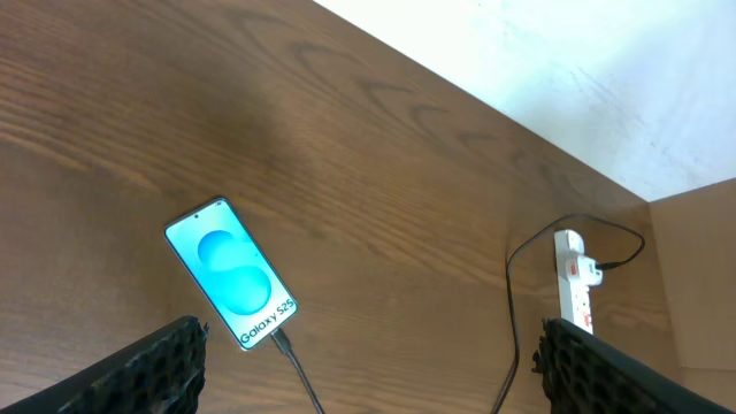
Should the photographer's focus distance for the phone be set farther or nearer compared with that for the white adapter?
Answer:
nearer
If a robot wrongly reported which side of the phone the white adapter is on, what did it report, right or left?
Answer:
left
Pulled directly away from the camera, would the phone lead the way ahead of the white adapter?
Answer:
no
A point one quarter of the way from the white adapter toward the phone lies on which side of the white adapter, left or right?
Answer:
left
